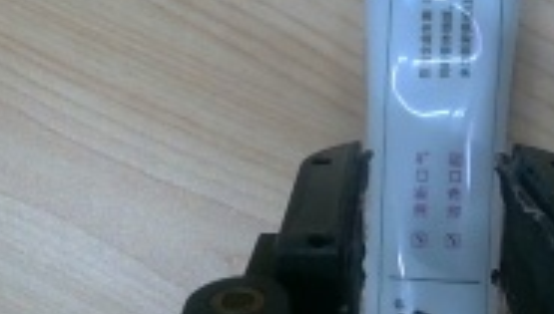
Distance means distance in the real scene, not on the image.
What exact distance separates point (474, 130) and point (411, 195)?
0.019 meters

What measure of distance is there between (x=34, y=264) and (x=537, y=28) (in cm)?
14.1

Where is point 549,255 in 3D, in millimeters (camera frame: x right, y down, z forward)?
(34, 12, 77)

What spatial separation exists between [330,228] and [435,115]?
0.054 meters

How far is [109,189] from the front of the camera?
6.85 inches

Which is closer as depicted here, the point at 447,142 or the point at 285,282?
the point at 285,282

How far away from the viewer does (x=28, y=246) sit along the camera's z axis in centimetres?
17.8

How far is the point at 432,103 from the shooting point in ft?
0.417

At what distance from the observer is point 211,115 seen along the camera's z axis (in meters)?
0.169

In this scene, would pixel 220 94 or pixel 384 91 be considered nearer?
pixel 384 91

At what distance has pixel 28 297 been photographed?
17.7cm

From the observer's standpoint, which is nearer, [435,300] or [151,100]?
[435,300]

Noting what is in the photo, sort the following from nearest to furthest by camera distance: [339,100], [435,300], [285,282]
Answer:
[285,282] → [435,300] → [339,100]

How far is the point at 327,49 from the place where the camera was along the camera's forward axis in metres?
0.164

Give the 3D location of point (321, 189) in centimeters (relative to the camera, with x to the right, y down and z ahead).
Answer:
(0.6, 0.5, 8.9)

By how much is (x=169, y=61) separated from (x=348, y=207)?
100mm

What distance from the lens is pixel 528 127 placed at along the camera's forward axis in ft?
0.498

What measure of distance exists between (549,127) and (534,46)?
0.020 m

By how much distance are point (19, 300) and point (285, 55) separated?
93 mm

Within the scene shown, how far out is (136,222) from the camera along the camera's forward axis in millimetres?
172

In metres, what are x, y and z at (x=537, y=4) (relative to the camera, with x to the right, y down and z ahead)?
(0.064, -0.038, 0.153)

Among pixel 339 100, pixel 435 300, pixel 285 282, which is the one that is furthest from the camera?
pixel 339 100

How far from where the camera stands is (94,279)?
17.3 cm
